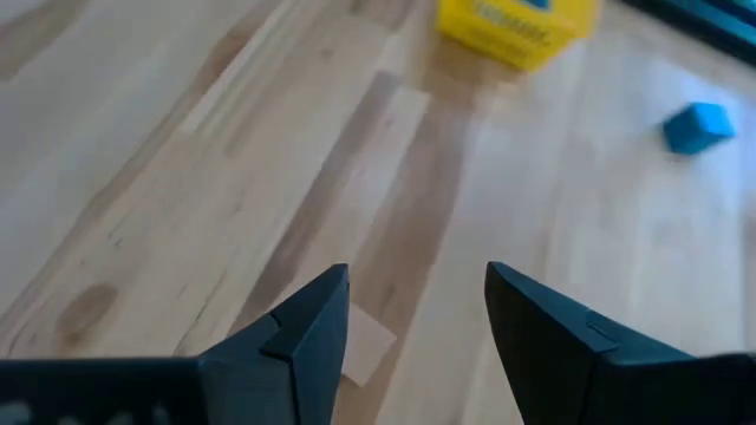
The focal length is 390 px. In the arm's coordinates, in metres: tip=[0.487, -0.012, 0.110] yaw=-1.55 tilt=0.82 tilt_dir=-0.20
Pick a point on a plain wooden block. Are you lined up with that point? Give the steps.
Plain wooden block: pixel (371, 338)
Going straight down, the gripper lands at: (358, 332)
Gap right in the picture ≈ 0.007 m
Gap up in the picture ≈ -0.002 m
Picture right, in the arm's axes = (cos(yaw), sin(yaw)) = (cos(-1.55), sin(-1.55)) = (0.021, -1.000)
Picture up, in the arm's axes = (-sin(yaw), cos(yaw)) = (1.000, 0.021)
Move = gap right × picture right + gap up × picture up = 0.007 × (0.021, -1.000) + (-0.002) × (1.000, 0.021) = (-0.002, -0.007) m
Goal = tip + move = (0.487, -0.012) + (-0.002, -0.007) = (0.485, -0.019) m
Distance to move = √((-0.002)² + (-0.007)²) = 0.007 m
Lined up (within 0.02 m)? 0.007 < 0.02, so yes
